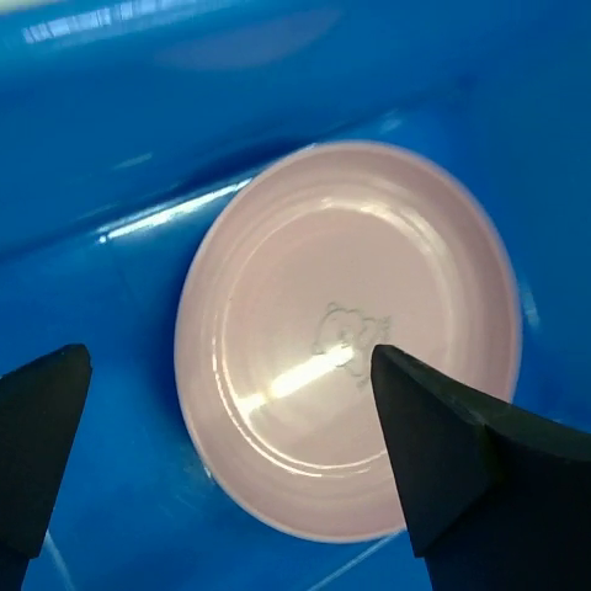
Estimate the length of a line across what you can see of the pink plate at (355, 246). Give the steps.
Actual size ≈ 20.0 cm
Edge pixels: (218, 482), (463, 189)
Size in the image = √((463 − 218)² + (482 − 189)²) = 382 px
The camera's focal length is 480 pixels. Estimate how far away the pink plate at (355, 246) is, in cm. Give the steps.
Depth = focal length × actual size ÷ size in the image = 480 × 20.0 ÷ 382 = 25.1 cm
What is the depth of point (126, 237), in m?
0.247
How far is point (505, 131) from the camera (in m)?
0.295
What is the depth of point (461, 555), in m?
0.089
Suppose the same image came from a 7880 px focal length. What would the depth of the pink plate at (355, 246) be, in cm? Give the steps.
Depth = focal length × actual size ÷ size in the image = 7880 × 20.0 ÷ 382 = 412.6 cm
